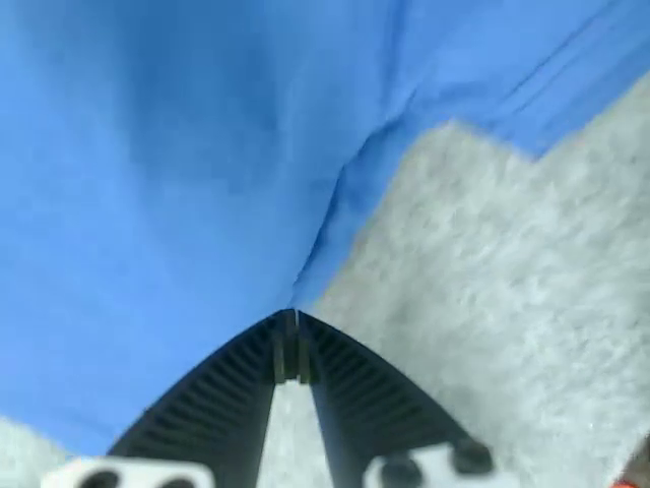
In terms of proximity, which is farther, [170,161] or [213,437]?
[170,161]

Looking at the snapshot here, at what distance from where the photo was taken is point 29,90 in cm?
14.0

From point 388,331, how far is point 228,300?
66 millimetres

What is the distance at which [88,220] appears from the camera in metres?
0.163

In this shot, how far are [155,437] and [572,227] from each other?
151 millimetres

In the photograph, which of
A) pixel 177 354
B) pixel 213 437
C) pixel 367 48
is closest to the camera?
pixel 213 437

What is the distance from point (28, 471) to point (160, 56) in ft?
0.747

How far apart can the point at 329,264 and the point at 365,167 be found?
0.041 m

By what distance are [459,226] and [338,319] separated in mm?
60

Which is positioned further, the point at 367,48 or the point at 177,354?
the point at 177,354

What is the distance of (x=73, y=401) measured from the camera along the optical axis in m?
0.212

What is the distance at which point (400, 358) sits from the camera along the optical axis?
7.63 inches

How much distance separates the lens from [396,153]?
5.90 inches

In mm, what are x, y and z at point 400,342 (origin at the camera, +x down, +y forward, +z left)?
(42, 190, -35)

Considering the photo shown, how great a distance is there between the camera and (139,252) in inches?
6.66

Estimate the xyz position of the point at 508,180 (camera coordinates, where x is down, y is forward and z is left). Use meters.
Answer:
(-0.020, 0.156, -0.065)

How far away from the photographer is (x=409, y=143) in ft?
0.489

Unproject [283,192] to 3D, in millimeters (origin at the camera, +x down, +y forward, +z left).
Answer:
(-16, 156, 11)

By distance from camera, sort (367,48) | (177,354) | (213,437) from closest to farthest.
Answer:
(213,437) → (367,48) → (177,354)

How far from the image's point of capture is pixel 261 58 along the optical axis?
134 mm

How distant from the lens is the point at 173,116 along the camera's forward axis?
14.3 centimetres

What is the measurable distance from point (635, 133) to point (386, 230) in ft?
0.277
